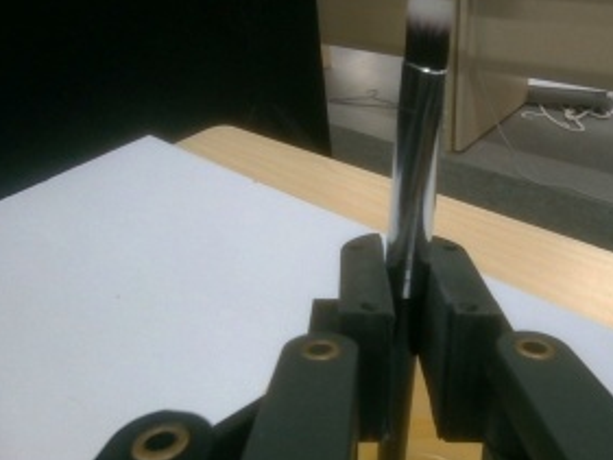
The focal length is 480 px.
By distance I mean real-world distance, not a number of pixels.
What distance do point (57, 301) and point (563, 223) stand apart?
4.775 feet

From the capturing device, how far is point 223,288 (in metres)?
0.341

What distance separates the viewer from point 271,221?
40.1cm

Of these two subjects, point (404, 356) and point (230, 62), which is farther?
point (230, 62)

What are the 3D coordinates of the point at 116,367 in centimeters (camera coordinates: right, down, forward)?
(-11.4, 8.4, 29.8)

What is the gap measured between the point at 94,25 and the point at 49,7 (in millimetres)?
87

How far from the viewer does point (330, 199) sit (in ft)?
1.462

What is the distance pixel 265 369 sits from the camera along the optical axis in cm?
27.8

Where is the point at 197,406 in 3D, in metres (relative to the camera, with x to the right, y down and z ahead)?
(-0.059, 0.098, 0.266)

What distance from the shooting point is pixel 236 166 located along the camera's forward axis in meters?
0.524

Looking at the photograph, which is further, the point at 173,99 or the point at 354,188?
the point at 173,99

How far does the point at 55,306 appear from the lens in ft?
1.158

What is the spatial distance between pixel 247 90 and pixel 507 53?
0.799 m

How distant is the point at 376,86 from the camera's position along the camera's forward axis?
2.298m

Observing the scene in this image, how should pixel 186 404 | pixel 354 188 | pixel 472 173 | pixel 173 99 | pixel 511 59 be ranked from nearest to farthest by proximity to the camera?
1. pixel 186 404
2. pixel 354 188
3. pixel 173 99
4. pixel 511 59
5. pixel 472 173

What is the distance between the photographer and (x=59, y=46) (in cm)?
94.3

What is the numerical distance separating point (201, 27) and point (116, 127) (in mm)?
331
